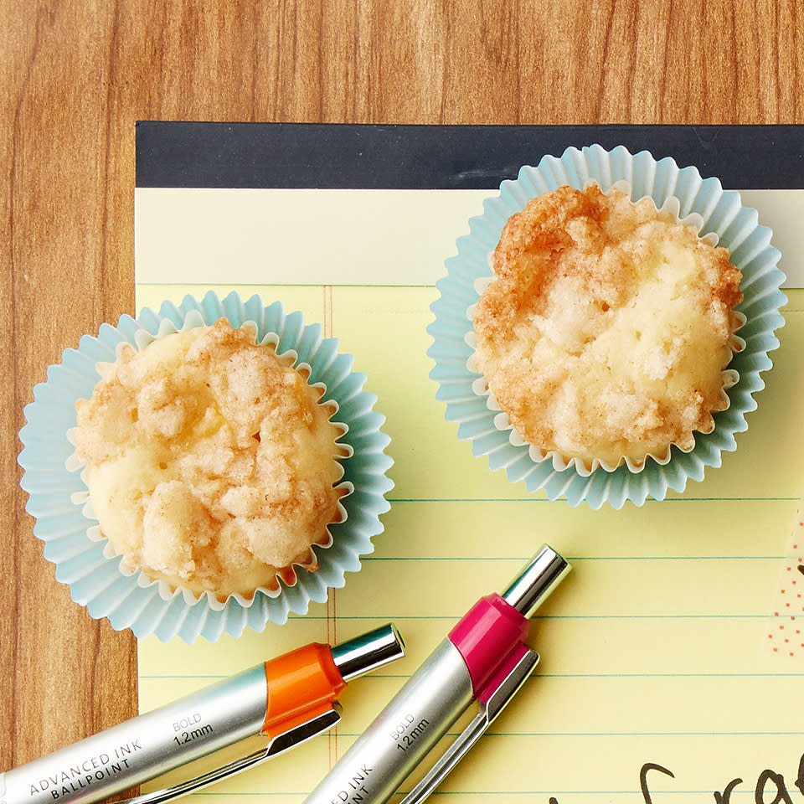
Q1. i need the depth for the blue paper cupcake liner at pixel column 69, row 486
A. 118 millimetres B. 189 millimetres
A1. B

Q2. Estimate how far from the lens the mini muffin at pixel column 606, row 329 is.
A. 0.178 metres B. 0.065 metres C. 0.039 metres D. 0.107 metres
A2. A

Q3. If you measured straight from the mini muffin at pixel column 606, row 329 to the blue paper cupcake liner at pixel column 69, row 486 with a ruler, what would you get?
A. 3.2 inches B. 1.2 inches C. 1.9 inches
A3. A

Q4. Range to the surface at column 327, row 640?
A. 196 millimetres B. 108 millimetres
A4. A

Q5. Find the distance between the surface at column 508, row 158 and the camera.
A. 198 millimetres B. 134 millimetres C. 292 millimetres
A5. A

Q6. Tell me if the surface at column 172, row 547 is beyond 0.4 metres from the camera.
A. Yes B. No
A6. B

